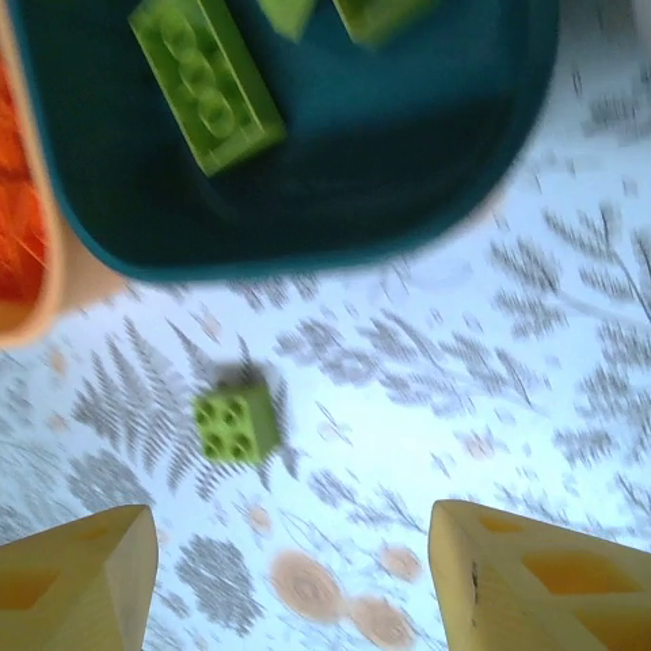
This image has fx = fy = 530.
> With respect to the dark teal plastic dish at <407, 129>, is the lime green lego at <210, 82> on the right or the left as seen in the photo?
left
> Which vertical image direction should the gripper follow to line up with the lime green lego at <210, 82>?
up
